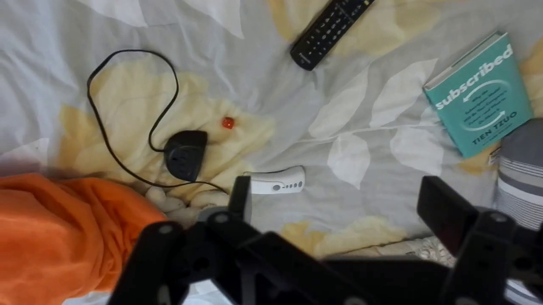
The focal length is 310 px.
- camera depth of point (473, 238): 9.5 centimetres.
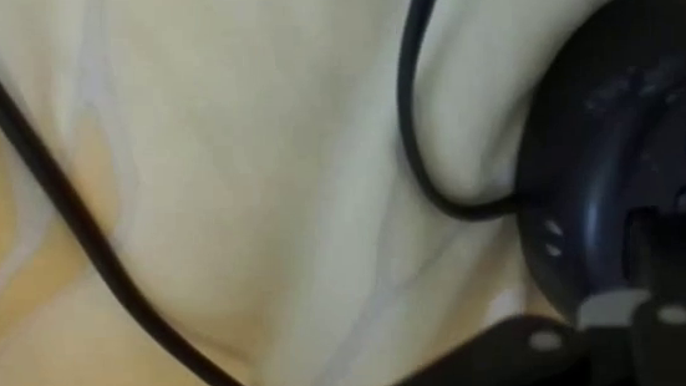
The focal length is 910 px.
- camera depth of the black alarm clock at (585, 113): 18.7 centimetres.
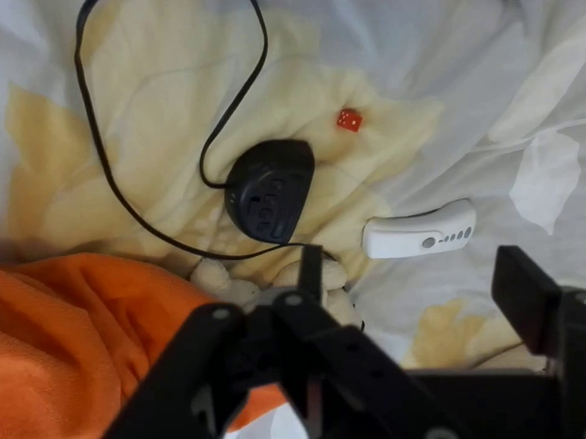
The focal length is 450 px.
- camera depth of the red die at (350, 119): 39.7 centimetres.
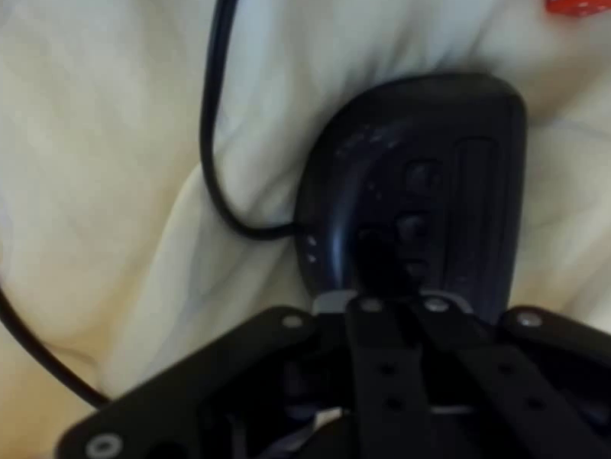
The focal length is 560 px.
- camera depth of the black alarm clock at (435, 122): 15.5 centimetres.
